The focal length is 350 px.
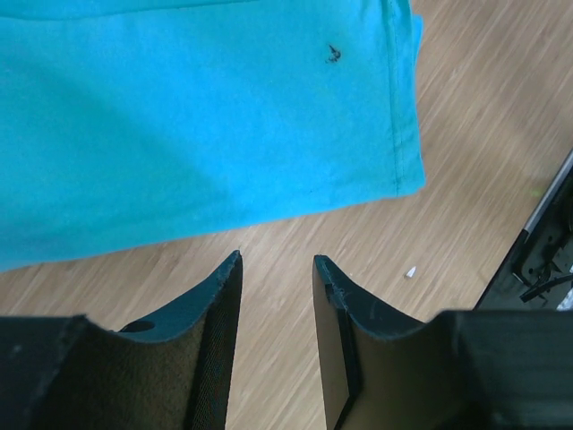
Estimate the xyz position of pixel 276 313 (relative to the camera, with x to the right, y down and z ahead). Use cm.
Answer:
(-0.9, 7.5, 27.1)

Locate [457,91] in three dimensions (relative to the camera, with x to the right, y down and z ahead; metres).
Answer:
(0.148, -0.109, 0.303)

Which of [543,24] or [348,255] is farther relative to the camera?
[543,24]

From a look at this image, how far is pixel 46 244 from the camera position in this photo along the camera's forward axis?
20.3 cm

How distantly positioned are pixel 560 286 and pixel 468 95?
242 millimetres

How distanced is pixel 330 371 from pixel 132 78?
197mm

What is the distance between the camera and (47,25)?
0.618ft

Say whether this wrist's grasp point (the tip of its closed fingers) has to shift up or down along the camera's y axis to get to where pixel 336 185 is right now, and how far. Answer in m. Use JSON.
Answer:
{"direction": "up", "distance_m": 0.042}

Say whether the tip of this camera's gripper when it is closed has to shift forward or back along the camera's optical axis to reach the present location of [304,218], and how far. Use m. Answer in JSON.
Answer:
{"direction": "forward", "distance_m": 0.118}

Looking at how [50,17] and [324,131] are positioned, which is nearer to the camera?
[50,17]

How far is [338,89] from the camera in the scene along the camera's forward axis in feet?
0.84

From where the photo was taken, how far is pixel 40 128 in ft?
0.63

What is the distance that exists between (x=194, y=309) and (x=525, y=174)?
14.86 inches

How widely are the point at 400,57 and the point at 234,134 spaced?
0.479 feet

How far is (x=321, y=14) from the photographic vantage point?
243 mm

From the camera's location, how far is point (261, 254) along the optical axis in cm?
25.9

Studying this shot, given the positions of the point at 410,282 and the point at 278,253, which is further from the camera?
the point at 410,282

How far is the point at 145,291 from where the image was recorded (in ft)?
0.76

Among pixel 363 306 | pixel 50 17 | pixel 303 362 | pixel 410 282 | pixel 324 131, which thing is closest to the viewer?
pixel 363 306

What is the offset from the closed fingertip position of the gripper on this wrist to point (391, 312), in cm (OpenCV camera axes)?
(2.8, 0.5, -6.5)

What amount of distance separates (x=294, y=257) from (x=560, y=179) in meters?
0.31

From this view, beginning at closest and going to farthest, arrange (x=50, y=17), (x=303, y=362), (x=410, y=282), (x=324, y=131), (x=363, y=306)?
(x=363, y=306), (x=50, y=17), (x=324, y=131), (x=303, y=362), (x=410, y=282)

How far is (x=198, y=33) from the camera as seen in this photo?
0.713 feet

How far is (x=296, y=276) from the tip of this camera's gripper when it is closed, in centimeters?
12.7

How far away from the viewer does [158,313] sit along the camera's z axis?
0.09 m

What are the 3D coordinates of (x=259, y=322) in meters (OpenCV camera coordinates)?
(-0.021, 0.080, 0.267)

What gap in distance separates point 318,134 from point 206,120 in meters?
0.08
